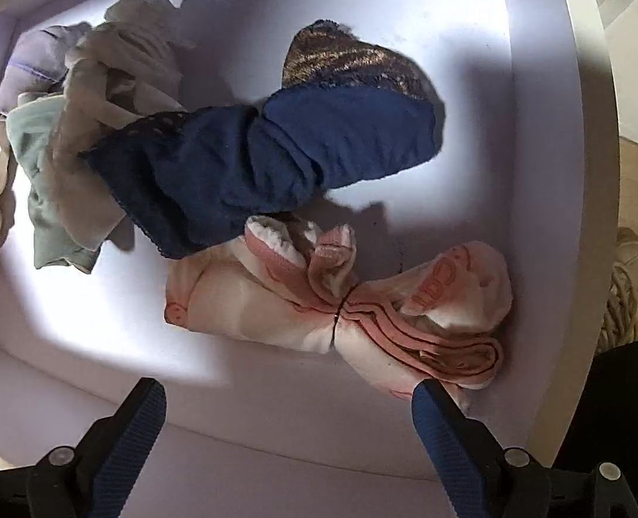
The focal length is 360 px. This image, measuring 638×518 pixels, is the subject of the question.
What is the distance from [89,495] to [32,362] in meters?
0.340

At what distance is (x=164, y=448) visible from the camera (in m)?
0.224

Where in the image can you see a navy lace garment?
[255, 159]

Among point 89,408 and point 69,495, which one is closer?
point 69,495

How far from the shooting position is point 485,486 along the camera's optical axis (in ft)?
0.223

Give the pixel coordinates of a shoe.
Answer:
(632, 283)

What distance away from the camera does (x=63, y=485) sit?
5.6 cm

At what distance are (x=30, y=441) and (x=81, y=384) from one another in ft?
0.293

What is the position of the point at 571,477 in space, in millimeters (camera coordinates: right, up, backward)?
(69, -56, -69)

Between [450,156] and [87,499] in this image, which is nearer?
[87,499]

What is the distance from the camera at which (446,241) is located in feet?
0.685

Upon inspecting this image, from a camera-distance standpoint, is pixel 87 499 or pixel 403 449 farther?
pixel 403 449

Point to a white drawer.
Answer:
[267,436]

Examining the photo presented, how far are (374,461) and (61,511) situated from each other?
0.699 feet

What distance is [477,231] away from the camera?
205mm

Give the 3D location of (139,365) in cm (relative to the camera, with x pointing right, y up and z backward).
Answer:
(-13.9, -8.2, -25.5)

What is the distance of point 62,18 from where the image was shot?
259 millimetres

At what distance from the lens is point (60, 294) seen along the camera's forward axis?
271 millimetres

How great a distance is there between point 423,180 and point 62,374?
0.348 meters

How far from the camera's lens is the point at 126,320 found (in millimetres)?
256
